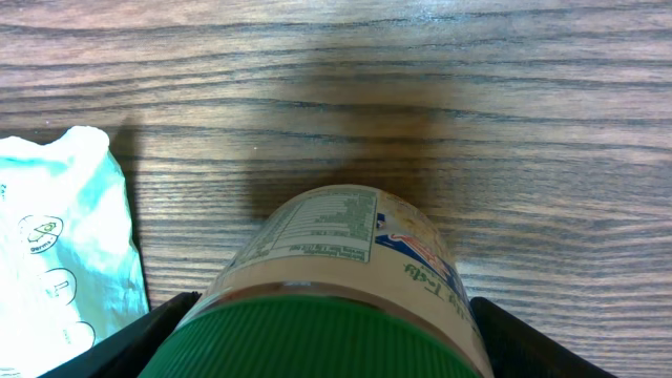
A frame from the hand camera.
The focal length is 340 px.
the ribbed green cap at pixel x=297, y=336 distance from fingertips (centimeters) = 4.2
